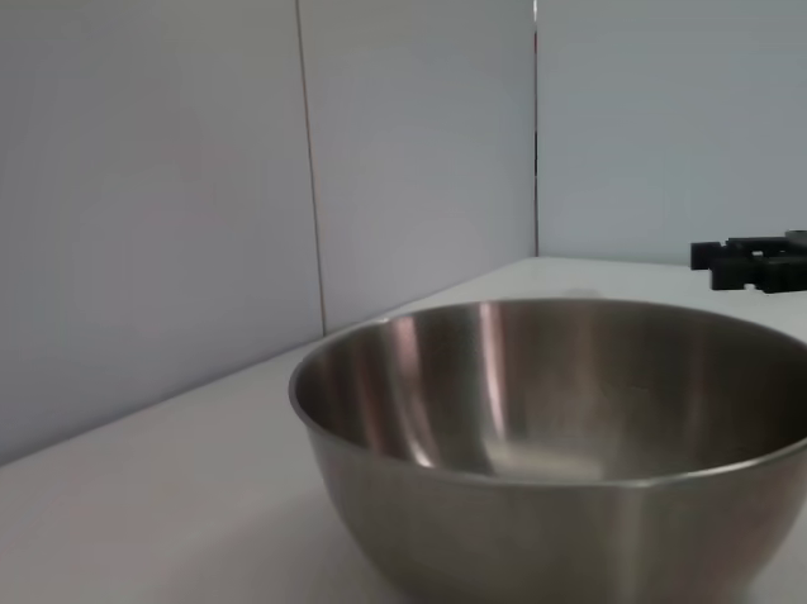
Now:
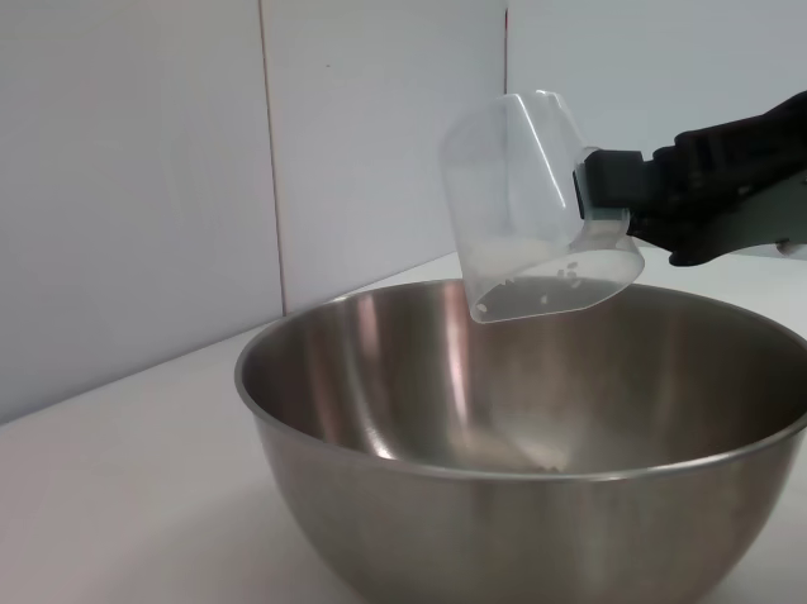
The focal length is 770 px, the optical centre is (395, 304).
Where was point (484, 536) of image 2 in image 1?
[523, 538]
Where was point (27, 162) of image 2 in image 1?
[87, 195]
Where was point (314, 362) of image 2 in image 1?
[359, 380]
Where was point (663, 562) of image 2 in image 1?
[691, 564]
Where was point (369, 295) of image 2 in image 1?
[409, 318]
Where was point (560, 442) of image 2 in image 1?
[594, 455]
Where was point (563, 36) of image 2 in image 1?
[591, 58]
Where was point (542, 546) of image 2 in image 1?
[577, 548]
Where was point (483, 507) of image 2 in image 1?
[522, 511]
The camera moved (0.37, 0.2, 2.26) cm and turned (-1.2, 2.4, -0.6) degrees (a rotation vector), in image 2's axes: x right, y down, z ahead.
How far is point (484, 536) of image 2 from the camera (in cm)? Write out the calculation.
Match in image 1: (523, 538)
Lens distortion: small
Corrected for the turn = (523, 538) rotated by (1.2, -2.4, 0.6) degrees = (487, 520)
Disparity in y = 520 − 536 = -16 px
Pixels from centre = 520 − 304 = 216 px
Depth = (focal length × move down − pixels from centre × move ahead) / disparity = (770 × 0.2 − 216 × 2.26) / (-16) = (154 − 488.16) / (-16) = -334.16 / (-16) = 20.9 cm
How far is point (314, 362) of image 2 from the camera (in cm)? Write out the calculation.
Match in image 1: (359, 380)
Lens distortion: small
Corrected for the turn = (359, 380) rotated by (1.2, -2.4, 0.6) degrees = (326, 363)
Disparity in x = 326 − 314 = 12 px
Pixels from centre = 326 − 395 = -69 px
Depth = (focal length × move right − pixels from centre × move ahead) / disparity = (770 × 0.37 − (-69) × 2.26) / 12 = (284.9 − (-155.94)) / 12 = 440.84 / 12 = 36.7 cm
